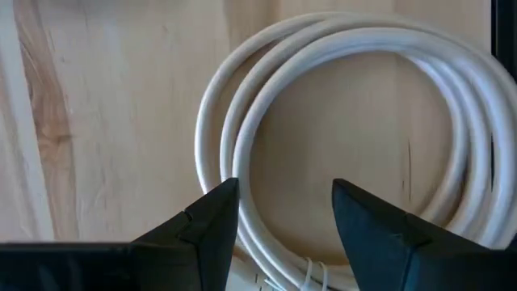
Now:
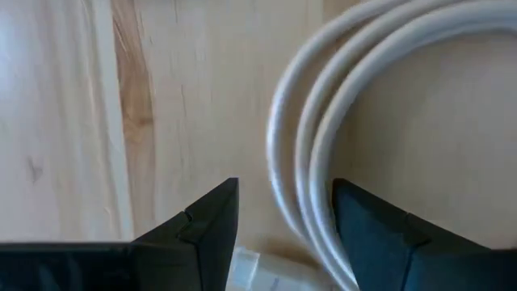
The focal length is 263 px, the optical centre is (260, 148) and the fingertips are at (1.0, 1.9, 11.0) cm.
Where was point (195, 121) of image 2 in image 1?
[115, 138]
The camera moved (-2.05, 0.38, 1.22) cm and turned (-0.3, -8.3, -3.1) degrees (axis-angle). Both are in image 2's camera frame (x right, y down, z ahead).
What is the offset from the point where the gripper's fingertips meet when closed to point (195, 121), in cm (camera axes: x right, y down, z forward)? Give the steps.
Match in image 1: (115, 138)
Lens distortion: small
Corrected for the turn = (115, 138) rotated by (0.3, 8.3, 3.1) degrees = (162, 131)
Disparity in x = 162 − 195 = -33 px
Pixels from centre = 162 − 260 = -98 px
Depth = (focal length × move right − pixels from centre × move ahead) / disparity = (263 × (-2.05) − (-98) × 1.22) / (-33) = (-539.15 − (-119.56)) / (-33) = -419.59 / (-33) = 12.7 cm
Right of the camera = (x − centre x) × depth / focal length = (195 − 260) × 12.7 / 263 = -3.1 cm
Down from the camera = (y − centre y) × depth / focal length = (121 − 148) × 12.7 / 263 = -1.3 cm
From the fingertips = (right, down, depth) − fingertips = (-3.1, -1.3, 12.7) − (1.0, 1.9, 11.0) = (-4.1, -3.2, 1.7) cm
If I closed now, would that point be between the fingertips? no
